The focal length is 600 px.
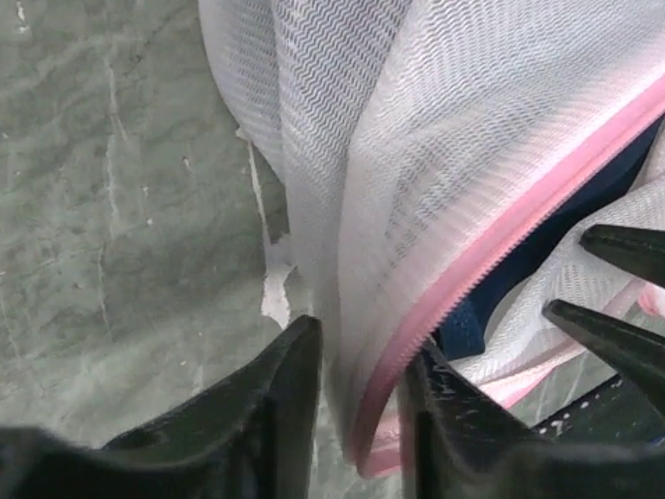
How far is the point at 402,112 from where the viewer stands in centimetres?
12.0

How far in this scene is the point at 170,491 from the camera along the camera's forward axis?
0.160 feet

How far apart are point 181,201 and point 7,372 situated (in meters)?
0.064

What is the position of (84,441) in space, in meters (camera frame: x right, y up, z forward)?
(-0.072, -0.056, 0.179)

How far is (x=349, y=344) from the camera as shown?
4.97 inches

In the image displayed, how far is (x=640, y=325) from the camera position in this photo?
1.043 feet

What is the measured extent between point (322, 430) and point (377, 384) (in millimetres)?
116

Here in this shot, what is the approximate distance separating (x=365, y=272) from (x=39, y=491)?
89 millimetres

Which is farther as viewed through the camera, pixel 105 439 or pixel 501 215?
pixel 105 439

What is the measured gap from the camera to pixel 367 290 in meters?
0.121

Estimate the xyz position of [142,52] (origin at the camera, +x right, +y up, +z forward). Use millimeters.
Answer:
(-49, 52, 162)

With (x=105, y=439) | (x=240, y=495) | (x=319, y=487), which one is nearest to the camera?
(x=240, y=495)

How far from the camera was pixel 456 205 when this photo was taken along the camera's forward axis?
110 mm

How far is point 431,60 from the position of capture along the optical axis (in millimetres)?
118

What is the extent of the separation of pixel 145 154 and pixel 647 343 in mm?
141

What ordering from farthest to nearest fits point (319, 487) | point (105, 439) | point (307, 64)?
point (319, 487), point (105, 439), point (307, 64)

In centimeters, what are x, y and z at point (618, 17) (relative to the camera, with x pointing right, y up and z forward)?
(6.1, 4.9, 12.3)

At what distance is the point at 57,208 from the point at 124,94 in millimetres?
34

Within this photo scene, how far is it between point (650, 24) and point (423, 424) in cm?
9.8

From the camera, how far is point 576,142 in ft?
0.351

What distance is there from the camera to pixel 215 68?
0.167m

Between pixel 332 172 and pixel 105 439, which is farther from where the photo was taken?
pixel 105 439

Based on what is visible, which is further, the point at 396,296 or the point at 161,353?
the point at 161,353
